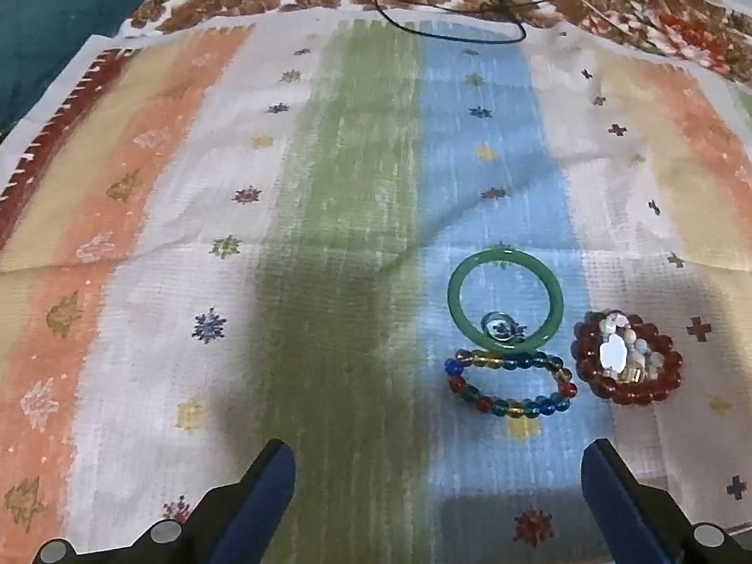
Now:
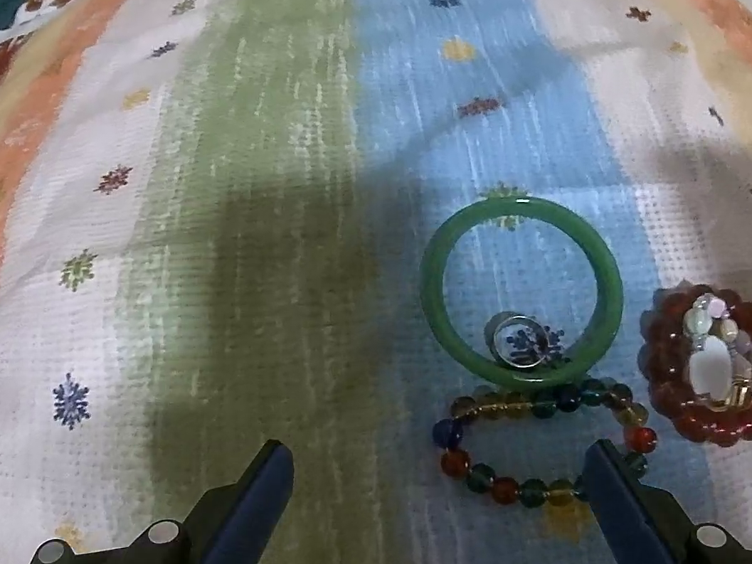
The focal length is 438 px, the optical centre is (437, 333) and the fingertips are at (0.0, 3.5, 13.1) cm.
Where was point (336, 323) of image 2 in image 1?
[398, 304]
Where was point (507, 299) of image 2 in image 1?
[496, 305]
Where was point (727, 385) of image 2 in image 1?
[623, 364]
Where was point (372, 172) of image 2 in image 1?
[425, 225]
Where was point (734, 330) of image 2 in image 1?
[634, 336]
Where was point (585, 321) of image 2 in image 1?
[541, 323]
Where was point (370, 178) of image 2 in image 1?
[423, 228]
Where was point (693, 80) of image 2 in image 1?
[643, 183]
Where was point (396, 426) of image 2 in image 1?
[426, 362]
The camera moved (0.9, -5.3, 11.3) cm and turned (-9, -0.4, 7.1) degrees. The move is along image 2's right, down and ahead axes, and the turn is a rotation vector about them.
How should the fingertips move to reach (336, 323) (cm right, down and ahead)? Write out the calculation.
Same point in image 1: (398, 304)
Lens distortion: small
Without the rotation = (398, 304) rotated by (9, 0.4, -7.1) degrees = (393, 239)
Shift in y = 239 - 323 = -84 px
Pixels from centre = 239 - 333 = -94 px
Depth = (focal length · move down - pixels from centre · move ahead) / shift = (438 · (-5.3) - (-94) · 11.3) / (-84) = (-2321.4 - (-1062.2)) / (-84) = -1259.2 / (-84) = 15.0 cm
Right of the camera = (x - centre x) · depth / focal length = (336 - 437) · 15.0 / 438 = -3.5 cm
Down from the camera = (y - centre y) · depth / focal length = (323 - 333) · 15.0 / 438 = -0.3 cm
From the fingertips = (right, down, depth) - fingertips = (-3.5, -0.3, 15.0) - (0.0, 3.5, 13.1) = (-3.5, -3.8, 1.9) cm
Would closing now pinch that exact spot? no
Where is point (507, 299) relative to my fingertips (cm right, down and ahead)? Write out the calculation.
Same point in image 1: (496, 305)
Lens distortion: small
Without the rotation = (496, 305) rotated by (9, 0.4, -7.1) degrees = (492, 227)
Shift in y = 227 - 299 = -72 px
Pixels from centre = 227 - 333 = -106 px
Depth = (focal length · move down - pixels from centre · move ahead) / shift = (438 · (-5.3) - (-106) · 11.3) / (-72) = (-2321.4 - (-1197.8)) / (-72) = -1123.6 / (-72) = 15.6 cm
Right of the camera = (x - centre x) · depth / focal length = (507 - 437) · 15.6 / 438 = 2.5 cm
Down from the camera = (y - centre y) · depth / focal length = (299 - 333) · 15.6 / 438 = -1.2 cm
From the fingertips = (right, down, depth) - fingertips = (2.5, -1.2, 15.6) - (0.0, 3.5, 13.1) = (2.5, -4.7, 2.5) cm
Would closing now pinch that exact spot? no
